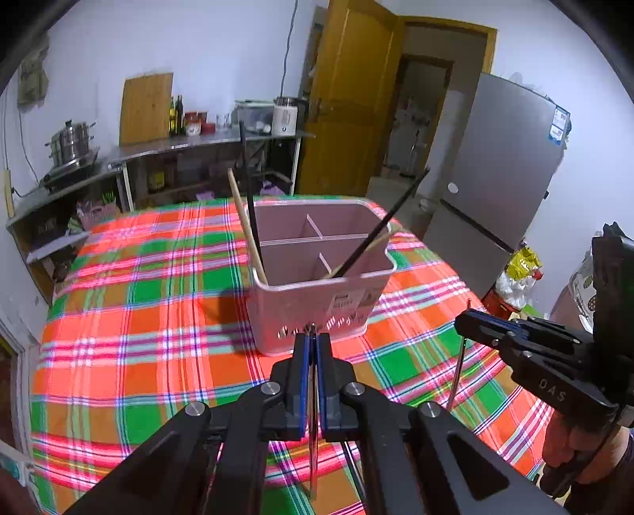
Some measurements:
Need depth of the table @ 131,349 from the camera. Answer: 224 mm
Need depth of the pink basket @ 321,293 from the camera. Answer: 225 mm
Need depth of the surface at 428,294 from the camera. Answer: 386 mm
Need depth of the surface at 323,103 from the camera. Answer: 1324 mm
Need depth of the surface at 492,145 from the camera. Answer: 777 mm
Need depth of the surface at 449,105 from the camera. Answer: 2032 mm
